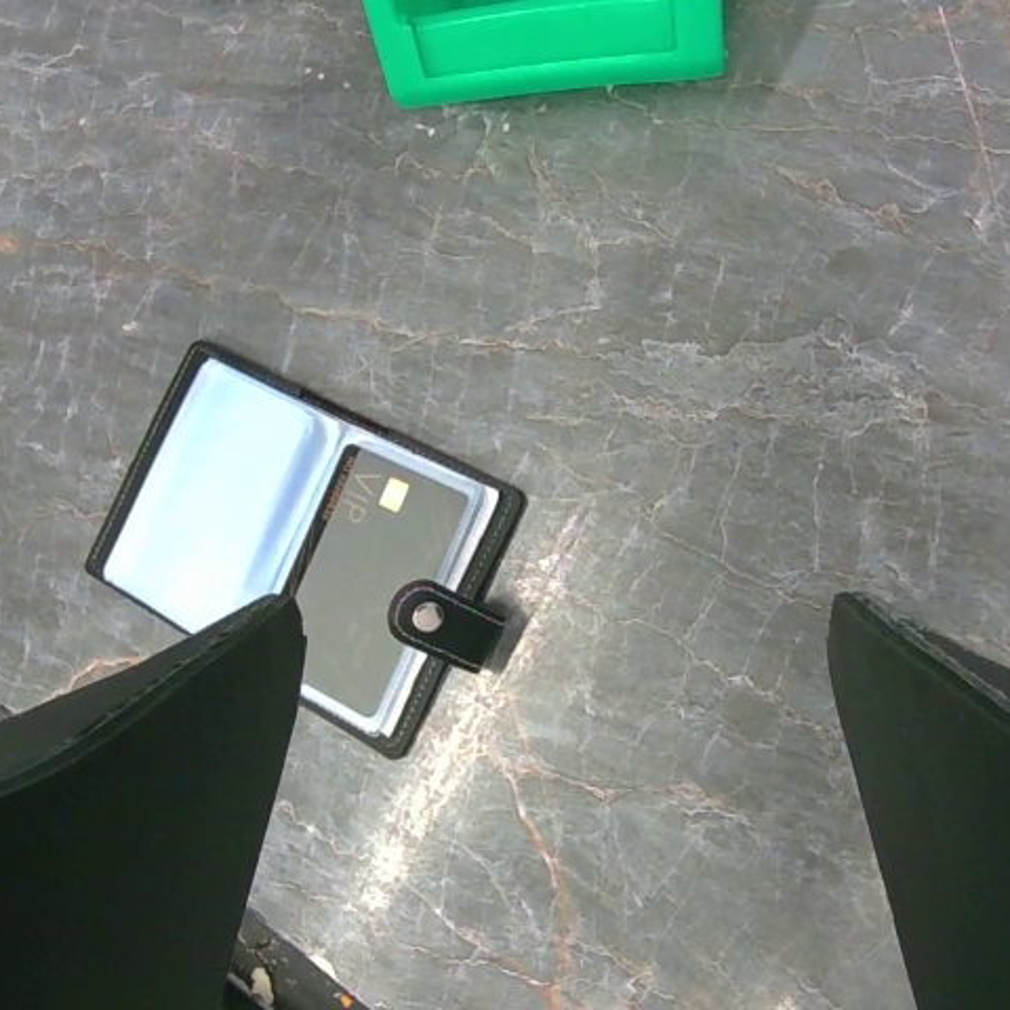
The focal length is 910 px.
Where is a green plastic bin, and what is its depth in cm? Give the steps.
Pixel: (468, 51)
Opposite edges: (379, 53), (724, 53)
Size in pixels = 724 − 379 = 345 px
Actual size ≈ 11.9 cm
Depth = focal length × actual size ÷ size in pixels = 910 × 11.9 ÷ 345 = 31.4 cm
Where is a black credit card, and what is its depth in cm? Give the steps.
Pixel: (388, 524)
Opposite edges: (314, 689), (411, 470)
Size in pixels = √((411 − 314)² + (689 − 470)²) = 240 px
Actual size ≈ 8.5 cm
Depth = focal length × actual size ÷ size in pixels = 910 × 8.5 ÷ 240 = 32.2 cm
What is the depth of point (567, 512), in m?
0.316
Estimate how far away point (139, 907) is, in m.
0.093
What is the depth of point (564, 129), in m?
0.339
